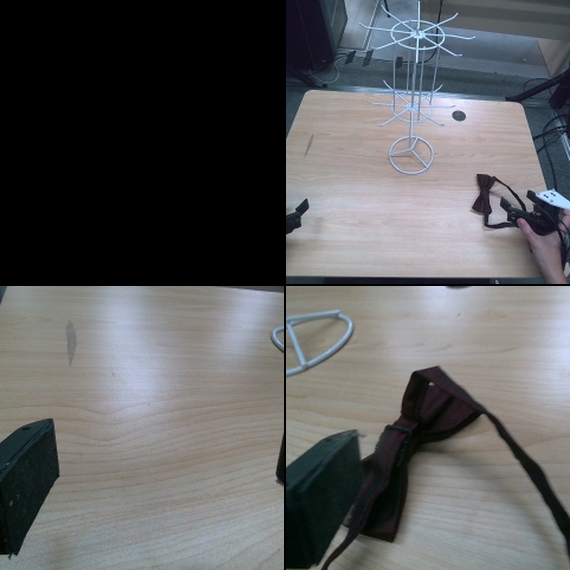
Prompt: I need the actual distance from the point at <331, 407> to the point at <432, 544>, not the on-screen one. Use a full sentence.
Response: A straight line from the point at <331, 407> to the point at <432, 544> would be 6 inches long.

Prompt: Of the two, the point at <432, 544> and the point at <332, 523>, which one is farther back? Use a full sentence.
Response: Of the pair the point at <432, 544> and the point at <332, 523>, the one farther out is the point at <432, 544>.

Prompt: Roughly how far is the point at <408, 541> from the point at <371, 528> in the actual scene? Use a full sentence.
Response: In the real scene, the point at <408, 541> and the point at <371, 528> are separated by 1 inch, point to point.

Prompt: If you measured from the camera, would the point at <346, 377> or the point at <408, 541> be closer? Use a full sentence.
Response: Between the point at <346, 377> and the point at <408, 541>, the one that comes first in depth is the point at <408, 541>.

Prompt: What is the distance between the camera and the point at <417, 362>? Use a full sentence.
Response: The estimated depth of the point at <417, 362> from the camera is 10 inches.

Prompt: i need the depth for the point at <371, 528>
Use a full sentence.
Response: The point at <371, 528> has a depth from the camera of 6 inches.

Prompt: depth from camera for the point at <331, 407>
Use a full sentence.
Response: Seen from the camera, the point at <331, 407> lies at a depth of 10 inches.

